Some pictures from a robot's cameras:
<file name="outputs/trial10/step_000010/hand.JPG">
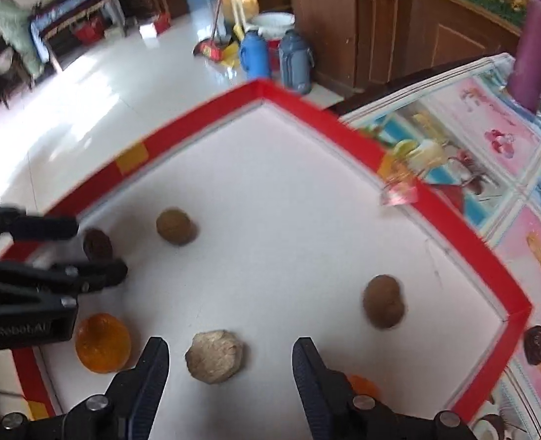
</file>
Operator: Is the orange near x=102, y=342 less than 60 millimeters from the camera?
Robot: no
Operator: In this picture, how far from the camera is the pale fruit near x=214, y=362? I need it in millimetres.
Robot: 125
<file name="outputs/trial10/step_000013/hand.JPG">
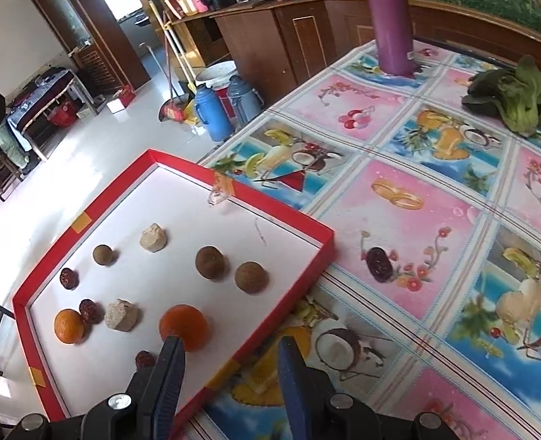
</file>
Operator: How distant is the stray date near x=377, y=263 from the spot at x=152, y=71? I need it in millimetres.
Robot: 4110
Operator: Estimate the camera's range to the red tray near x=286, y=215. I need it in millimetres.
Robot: 246
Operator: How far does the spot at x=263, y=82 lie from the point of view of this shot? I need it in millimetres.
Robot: 1623
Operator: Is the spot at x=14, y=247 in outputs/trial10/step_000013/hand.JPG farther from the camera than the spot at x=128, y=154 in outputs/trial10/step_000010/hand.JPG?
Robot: yes
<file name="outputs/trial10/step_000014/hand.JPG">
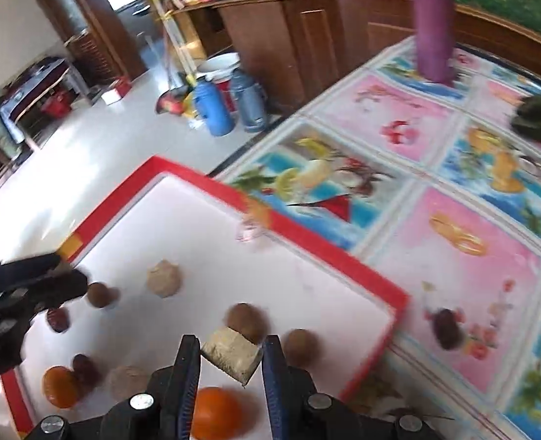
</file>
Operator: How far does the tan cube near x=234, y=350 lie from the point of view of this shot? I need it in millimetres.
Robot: 108
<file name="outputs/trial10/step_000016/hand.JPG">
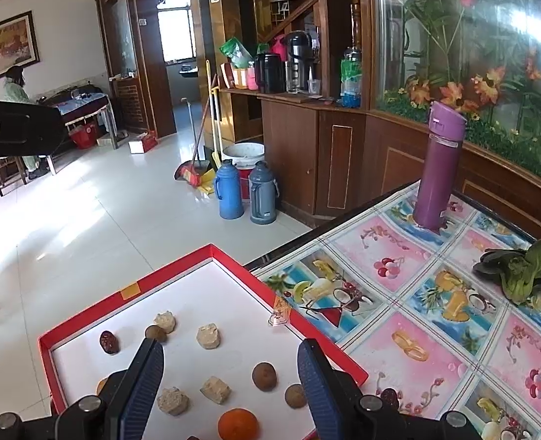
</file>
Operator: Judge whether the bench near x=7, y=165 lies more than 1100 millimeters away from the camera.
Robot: yes
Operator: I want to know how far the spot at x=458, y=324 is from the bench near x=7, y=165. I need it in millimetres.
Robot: 4288
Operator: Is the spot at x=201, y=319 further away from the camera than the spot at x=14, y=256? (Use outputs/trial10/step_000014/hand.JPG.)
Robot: no
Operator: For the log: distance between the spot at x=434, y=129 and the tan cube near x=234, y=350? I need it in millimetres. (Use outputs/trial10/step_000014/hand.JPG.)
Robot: 311
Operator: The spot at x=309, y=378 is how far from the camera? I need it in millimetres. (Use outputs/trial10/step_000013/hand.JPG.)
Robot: 88
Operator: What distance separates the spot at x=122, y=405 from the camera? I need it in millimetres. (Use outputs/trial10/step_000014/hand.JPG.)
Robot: 64
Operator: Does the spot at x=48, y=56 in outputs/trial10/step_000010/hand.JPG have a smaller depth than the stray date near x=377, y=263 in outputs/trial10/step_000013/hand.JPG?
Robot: no
